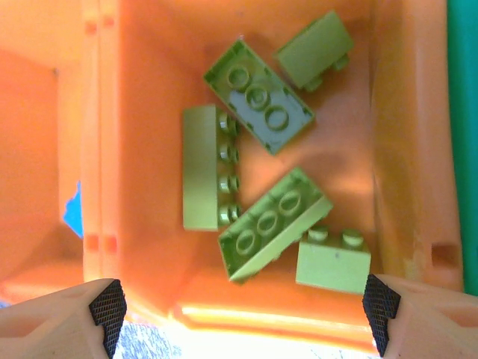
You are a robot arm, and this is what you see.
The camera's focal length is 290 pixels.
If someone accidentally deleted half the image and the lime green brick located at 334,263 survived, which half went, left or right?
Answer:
left
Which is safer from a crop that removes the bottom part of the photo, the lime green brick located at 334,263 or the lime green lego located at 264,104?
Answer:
the lime green lego
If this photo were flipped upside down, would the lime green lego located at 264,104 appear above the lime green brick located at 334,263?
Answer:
no
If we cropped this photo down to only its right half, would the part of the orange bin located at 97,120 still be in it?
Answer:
no
